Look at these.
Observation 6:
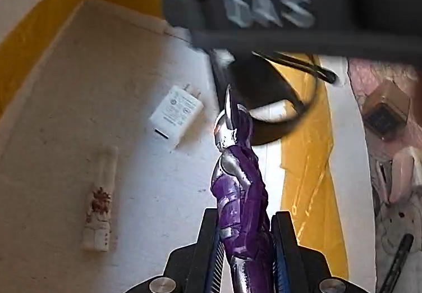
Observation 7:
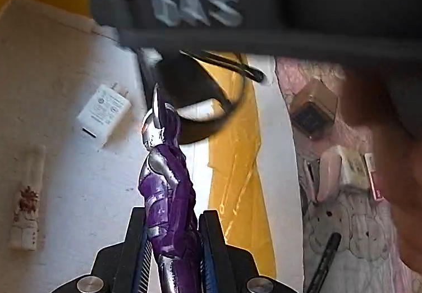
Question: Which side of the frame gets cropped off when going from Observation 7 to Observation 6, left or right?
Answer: Right.

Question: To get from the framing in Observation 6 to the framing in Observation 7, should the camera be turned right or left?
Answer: Right.

